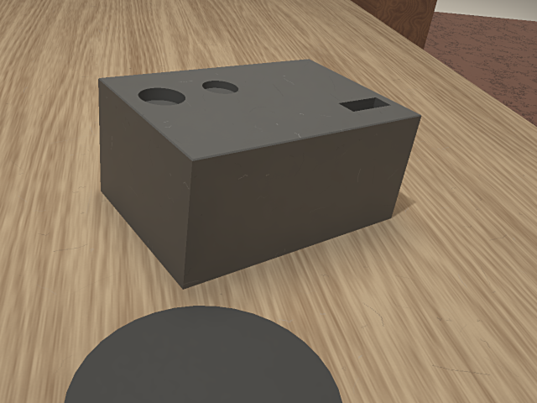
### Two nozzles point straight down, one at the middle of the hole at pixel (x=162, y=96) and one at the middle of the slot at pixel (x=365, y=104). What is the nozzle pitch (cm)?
9cm

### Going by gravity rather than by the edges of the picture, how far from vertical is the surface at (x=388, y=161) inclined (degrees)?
0 degrees

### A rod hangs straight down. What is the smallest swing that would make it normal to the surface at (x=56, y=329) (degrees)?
0 degrees

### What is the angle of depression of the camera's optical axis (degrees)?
31 degrees

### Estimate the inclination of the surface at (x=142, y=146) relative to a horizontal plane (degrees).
90 degrees

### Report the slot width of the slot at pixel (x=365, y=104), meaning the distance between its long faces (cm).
1cm

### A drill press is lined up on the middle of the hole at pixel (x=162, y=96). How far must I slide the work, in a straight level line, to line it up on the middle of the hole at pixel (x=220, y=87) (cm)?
3cm

